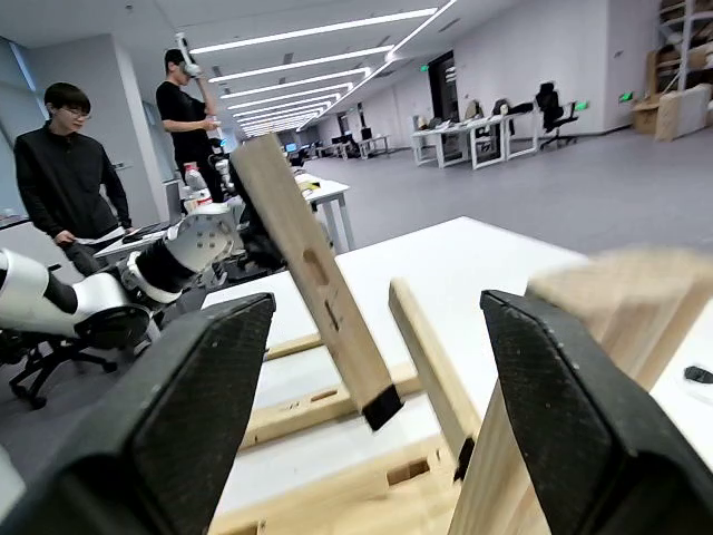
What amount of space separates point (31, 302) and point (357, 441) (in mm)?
338

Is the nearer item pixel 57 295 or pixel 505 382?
pixel 505 382

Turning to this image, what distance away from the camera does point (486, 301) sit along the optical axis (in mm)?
97

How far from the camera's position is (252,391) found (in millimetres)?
89

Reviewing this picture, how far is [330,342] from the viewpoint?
0.864 ft

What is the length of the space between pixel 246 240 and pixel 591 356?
29.1 centimetres

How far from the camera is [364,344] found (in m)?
0.270

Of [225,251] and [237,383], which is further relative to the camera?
[225,251]

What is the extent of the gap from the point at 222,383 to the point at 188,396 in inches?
0.44

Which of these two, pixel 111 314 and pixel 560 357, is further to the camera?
pixel 111 314

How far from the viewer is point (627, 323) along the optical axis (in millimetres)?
80

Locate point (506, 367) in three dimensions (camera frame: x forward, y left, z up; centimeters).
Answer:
(8.5, -3.4, -2.1)

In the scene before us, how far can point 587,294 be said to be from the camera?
0.079 metres

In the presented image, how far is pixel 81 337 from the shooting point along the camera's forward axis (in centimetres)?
36.1

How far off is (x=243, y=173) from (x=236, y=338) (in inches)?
8.10

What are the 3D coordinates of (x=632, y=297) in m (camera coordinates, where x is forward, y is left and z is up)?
(0.078, -0.060, -0.003)

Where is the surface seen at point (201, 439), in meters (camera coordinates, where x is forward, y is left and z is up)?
(0.065, 0.032, -0.030)

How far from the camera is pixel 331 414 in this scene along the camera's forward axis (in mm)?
369

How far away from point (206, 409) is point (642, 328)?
100 mm

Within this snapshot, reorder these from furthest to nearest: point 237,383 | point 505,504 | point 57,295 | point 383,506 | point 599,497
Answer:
1. point 57,295
2. point 383,506
3. point 505,504
4. point 237,383
5. point 599,497

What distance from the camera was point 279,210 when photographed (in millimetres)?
255

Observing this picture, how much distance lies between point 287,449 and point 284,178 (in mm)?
269

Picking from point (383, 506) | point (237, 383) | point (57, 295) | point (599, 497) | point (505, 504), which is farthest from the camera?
point (57, 295)
